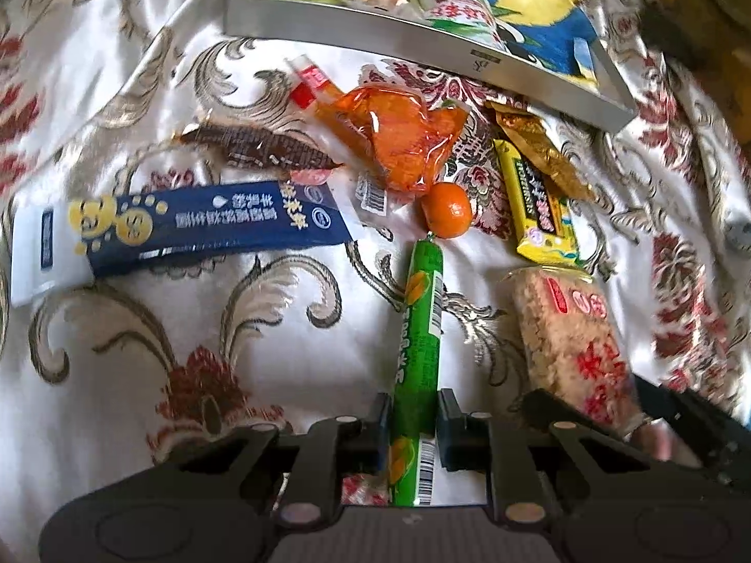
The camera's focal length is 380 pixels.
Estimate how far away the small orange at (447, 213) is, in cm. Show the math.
True span ≈ 3.4 cm
Edge pixels: (438, 182), (455, 237)
Span in pixels = √((455 - 438)² + (237 - 182)²) = 58 px
Depth = focal length × true span / span in pixels = 380 × 3.4 / 58 = 22.3 cm
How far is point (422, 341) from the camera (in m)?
0.17
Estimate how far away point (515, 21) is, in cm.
31.8
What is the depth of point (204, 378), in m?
0.14
